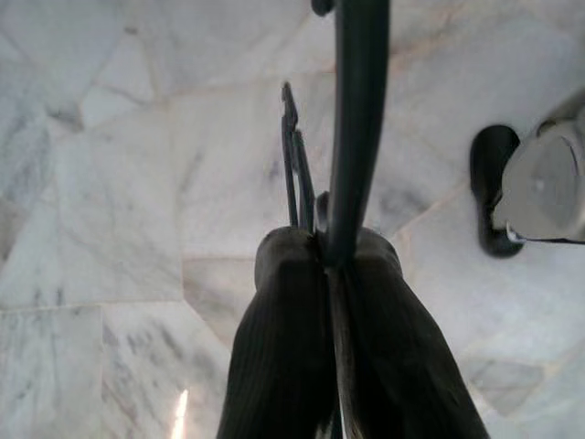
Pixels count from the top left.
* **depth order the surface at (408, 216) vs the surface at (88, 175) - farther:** surface at (88, 175)
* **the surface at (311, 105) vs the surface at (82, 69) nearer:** surface at (311, 105)
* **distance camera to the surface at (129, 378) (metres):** 0.812
